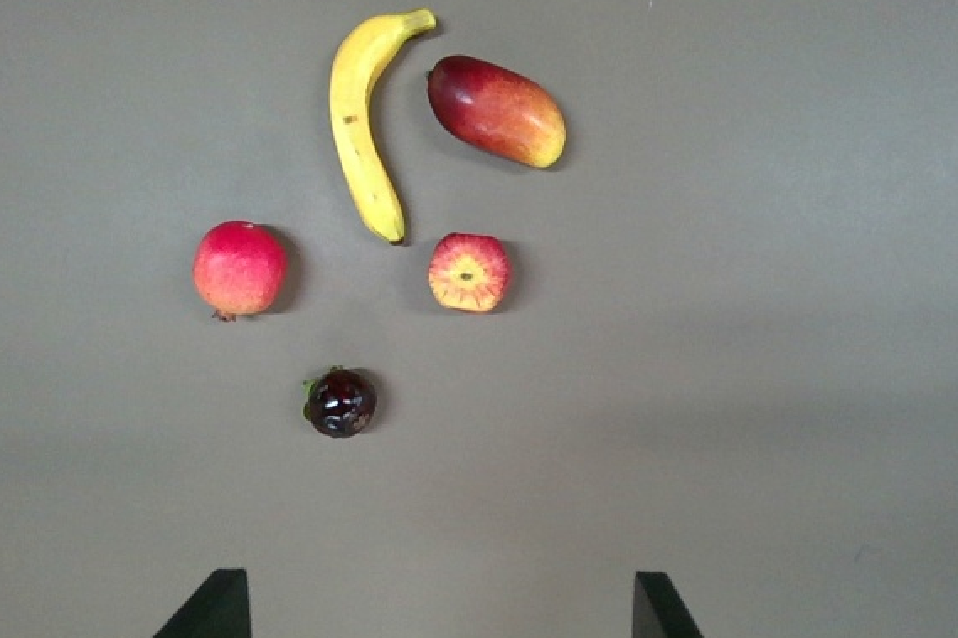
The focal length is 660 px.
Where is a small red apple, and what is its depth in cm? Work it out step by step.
Location: (470, 263)
Endpoints: (430, 266), (509, 278)
Size in the image = √((509 − 430)² + (278 − 266)²) = 80 px
Physical size ≈ 6.3 cm
Depth = focal length × physical size / size in the image = 660 × 6.3 / 80 = 52.0 cm
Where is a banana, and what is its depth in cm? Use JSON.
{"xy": [369, 47], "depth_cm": 52.6}
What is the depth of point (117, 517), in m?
0.64
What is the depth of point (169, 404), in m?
0.62
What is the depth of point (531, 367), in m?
0.59
